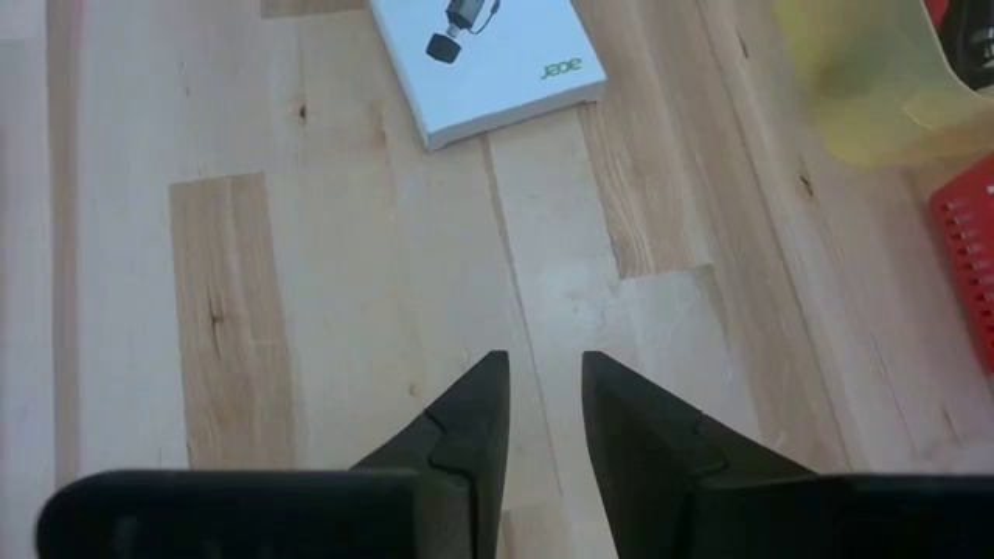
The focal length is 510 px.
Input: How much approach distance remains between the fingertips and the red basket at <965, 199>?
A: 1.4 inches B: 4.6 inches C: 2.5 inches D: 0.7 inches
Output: B
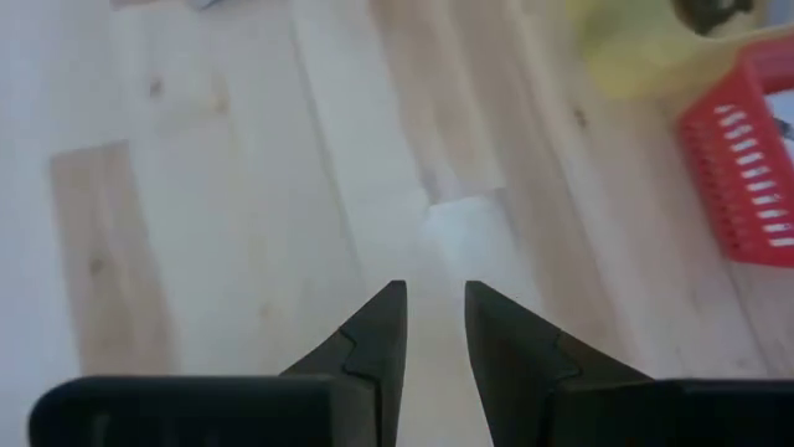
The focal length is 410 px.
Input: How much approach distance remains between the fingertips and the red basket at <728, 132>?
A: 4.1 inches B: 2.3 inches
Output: A
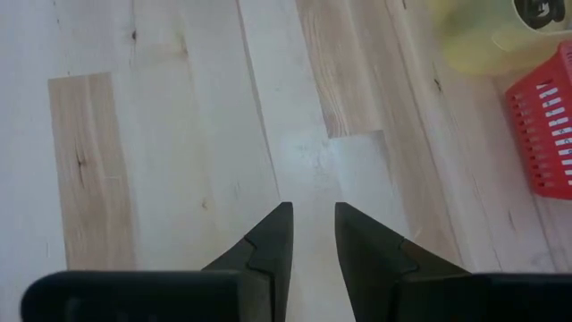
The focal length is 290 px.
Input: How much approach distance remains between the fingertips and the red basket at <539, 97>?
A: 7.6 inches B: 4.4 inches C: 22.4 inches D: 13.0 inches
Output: B
